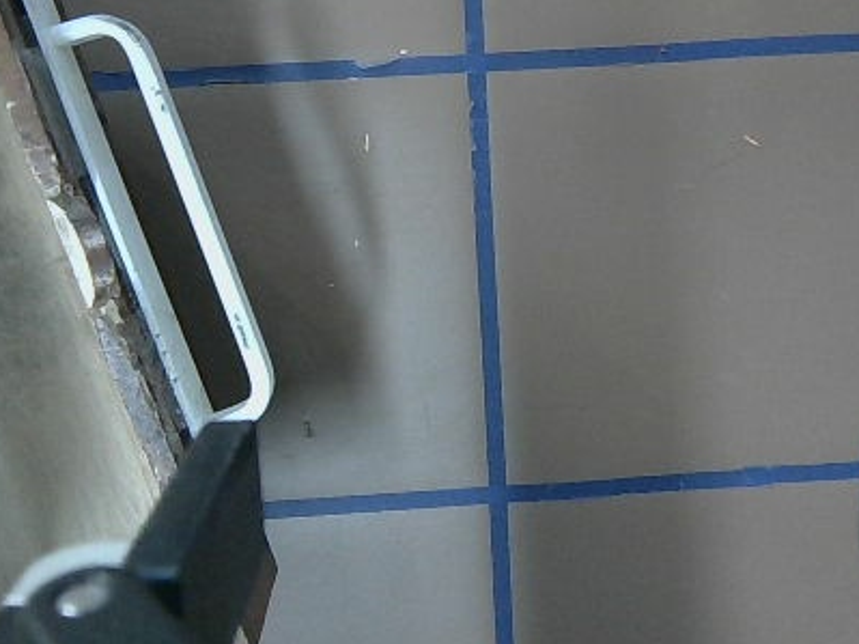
Operator: Should the TCP slide left or right to align with the long white bar handle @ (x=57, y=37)?
Robot: left
Operator: How deep is the long white bar handle relative to the fingertips, in the gripper's pointing direction? Give it in cm. Leave out the unit.
Robot: 21.4
Operator: Should the arm shift up or down, in the image from its camera, to be aimed at the long white bar handle?
Robot: up
